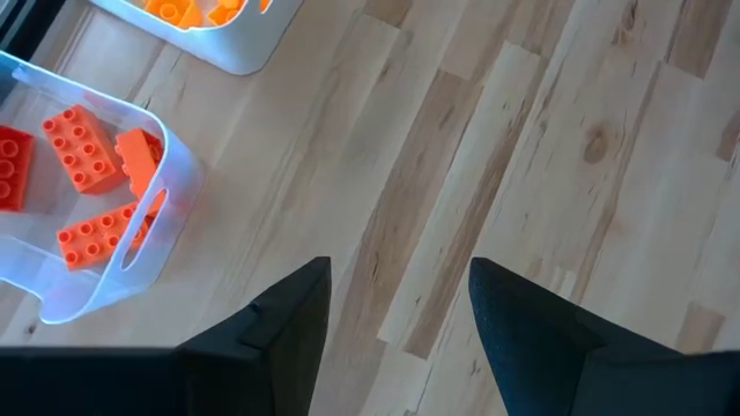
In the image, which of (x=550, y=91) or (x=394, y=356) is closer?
(x=394, y=356)

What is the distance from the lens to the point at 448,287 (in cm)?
29.6

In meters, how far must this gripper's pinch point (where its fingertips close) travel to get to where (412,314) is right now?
0.194

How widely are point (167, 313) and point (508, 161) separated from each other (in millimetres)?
299

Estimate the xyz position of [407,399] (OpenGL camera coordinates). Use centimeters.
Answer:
(2.7, -14.3, -28.4)

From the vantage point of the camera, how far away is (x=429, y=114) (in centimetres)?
31.4

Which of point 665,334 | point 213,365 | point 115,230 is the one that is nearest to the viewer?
point 213,365

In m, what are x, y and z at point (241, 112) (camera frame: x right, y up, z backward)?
(-0.109, 0.082, -0.310)

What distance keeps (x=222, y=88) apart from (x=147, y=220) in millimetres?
126

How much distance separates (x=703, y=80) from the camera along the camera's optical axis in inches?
12.83

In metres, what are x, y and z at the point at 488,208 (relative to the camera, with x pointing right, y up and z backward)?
(0.094, 0.003, -0.305)

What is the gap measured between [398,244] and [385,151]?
7.6 cm

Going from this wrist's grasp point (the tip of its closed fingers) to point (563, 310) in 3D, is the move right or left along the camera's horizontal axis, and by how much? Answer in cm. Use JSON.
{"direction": "right", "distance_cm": 2.8}

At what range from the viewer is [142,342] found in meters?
0.286

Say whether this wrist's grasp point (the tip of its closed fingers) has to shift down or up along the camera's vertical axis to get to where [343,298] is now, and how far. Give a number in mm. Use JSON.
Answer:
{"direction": "down", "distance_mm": 49}

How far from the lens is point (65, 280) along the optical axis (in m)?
0.288

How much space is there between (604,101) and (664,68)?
0.065 metres

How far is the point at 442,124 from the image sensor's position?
1.028ft

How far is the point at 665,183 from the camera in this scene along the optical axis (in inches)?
12.34

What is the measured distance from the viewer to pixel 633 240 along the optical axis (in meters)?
0.306

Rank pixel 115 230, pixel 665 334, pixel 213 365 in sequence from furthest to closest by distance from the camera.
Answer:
1. pixel 665 334
2. pixel 115 230
3. pixel 213 365

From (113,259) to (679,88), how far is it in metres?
0.454

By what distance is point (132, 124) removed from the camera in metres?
0.300

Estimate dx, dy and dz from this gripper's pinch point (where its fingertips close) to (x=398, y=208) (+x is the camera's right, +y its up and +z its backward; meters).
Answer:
(0.011, 0.022, -0.193)

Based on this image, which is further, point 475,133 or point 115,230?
point 475,133

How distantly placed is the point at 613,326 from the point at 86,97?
13.35 inches

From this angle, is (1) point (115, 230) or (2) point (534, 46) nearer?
(1) point (115, 230)
